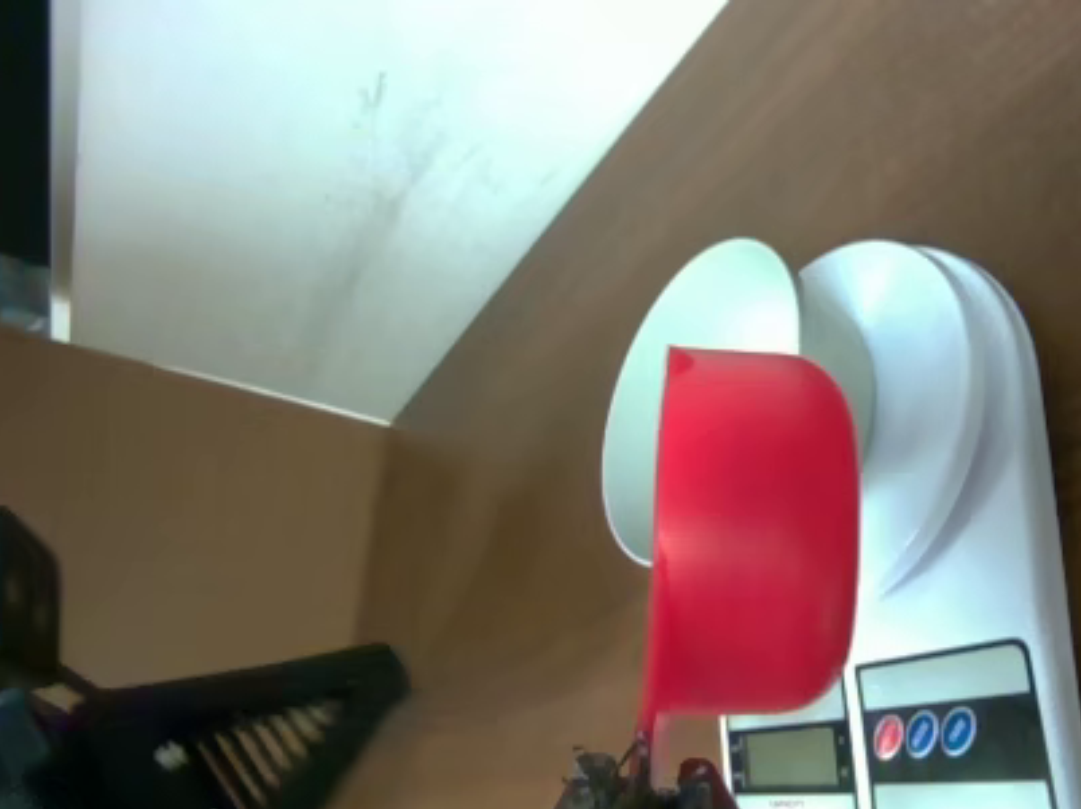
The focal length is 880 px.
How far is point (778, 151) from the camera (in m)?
0.468
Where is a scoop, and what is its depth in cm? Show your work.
Location: (756, 522)
Edges: (654, 540), (856, 553)
Span in the image = √((856 − 654)² + (553 − 540)²) = 202 px
True span ≈ 2.5 cm
Distance = focal length × true span ÷ span in the image = 880 × 2.5 ÷ 202 = 10.9 cm
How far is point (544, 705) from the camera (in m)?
0.542
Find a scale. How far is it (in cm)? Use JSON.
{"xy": [923, 770], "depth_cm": 27.0}
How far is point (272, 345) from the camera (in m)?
0.942
